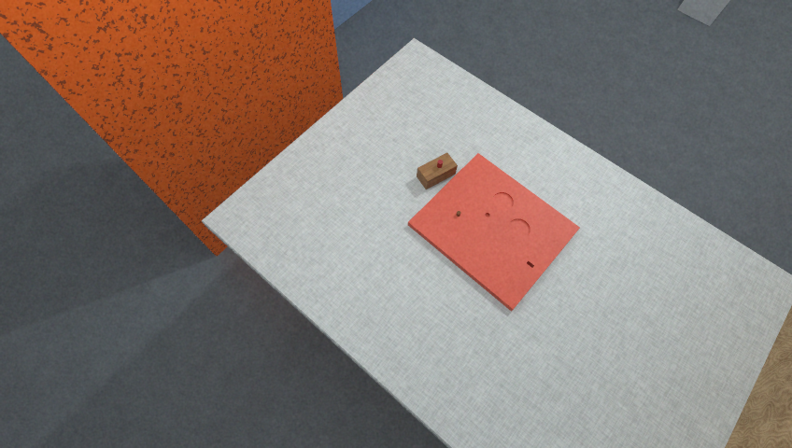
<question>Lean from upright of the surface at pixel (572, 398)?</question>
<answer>About 90°</answer>
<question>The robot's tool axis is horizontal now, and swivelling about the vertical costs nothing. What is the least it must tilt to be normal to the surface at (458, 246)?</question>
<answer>About 90°</answer>
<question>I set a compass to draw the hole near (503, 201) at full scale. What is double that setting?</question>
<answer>About 4cm</answer>
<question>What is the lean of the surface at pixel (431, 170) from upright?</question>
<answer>About 90°</answer>
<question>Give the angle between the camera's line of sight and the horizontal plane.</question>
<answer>About 65°</answer>
